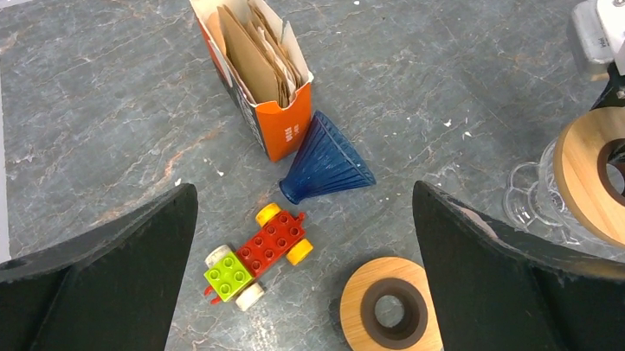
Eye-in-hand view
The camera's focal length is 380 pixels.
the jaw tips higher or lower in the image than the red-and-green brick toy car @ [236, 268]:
higher
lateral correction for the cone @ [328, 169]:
right
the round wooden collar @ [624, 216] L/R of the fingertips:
right
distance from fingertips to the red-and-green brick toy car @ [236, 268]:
0.219m
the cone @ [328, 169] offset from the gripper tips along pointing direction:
0.126m
